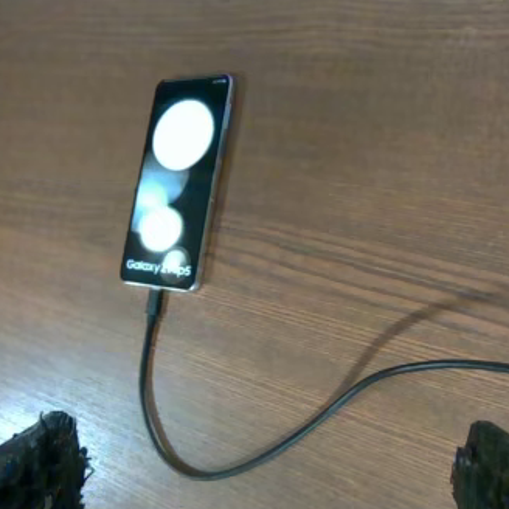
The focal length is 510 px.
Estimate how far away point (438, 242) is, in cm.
30.1
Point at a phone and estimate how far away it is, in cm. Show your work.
Pixel: (191, 106)
Opposite edges: (157, 285), (197, 78)
Apparent size = sqrt((197 - 157)^2 + (285 - 78)^2) = 211 px
True size: about 16.3 cm
Depth = focal length * true size / apparent size = 510 * 16.3 / 211 = 39.4 cm
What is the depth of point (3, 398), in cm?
42.5
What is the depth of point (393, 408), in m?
0.293
